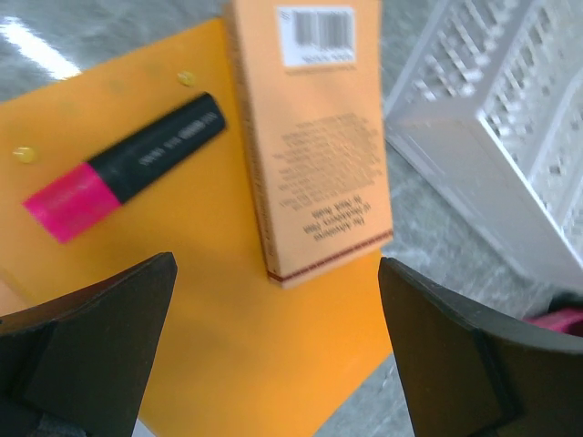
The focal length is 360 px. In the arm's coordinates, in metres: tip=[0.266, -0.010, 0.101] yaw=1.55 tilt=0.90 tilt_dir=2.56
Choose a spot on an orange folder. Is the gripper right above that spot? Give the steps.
Orange folder: pixel (258, 360)
Spot straight below the gripper: (204, 230)
Gap right in the picture ≈ 0.038 m
Gap up in the picture ≈ -0.100 m
Picture right, in the arm's axes = (cos(yaw), sin(yaw)) = (cos(1.55), sin(1.55)) = (0.021, 1.000)
Picture up, in the arm's axes = (-sin(yaw), cos(yaw)) = (-1.000, 0.021)
Move = gap right * picture right + gap up * picture up = 0.038 * (0.021, 1.000) + (-0.100) * (-1.000, 0.021) = (0.101, 0.036) m
Goal = tip + move = (0.266, -0.010) + (0.101, 0.036) = (0.367, 0.026) m
Length of the move = sqrt(0.101^2 + 0.036^2) = 0.107 m
Lined up (within 0.02 m)? 0.107 >= 0.02, so no
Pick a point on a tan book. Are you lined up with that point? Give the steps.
Tan book: pixel (306, 63)
Spot straight below the gripper: (204, 230)
Gap right in the picture ≈ 0.057 m
Gap up in the picture ≈ 0.101 m
Picture right, in the arm's axes = (cos(yaw), sin(yaw)) = (cos(1.55), sin(1.55)) = (0.021, 1.000)
Picture up, in the arm's axes = (-sin(yaw), cos(yaw)) = (-1.000, 0.021)
Move = gap right * picture right + gap up * picture up = 0.057 * (0.021, 1.000) + 0.101 * (-1.000, 0.021) = (-0.100, 0.059) m
Goal = tip + move = (0.266, -0.010) + (-0.100, 0.059) = (0.166, 0.049) m
Length of the move = sqrt((-0.100)^2 + 0.059^2) = 0.116 m
Lined up (within 0.02 m)? 0.116 >= 0.02, so no
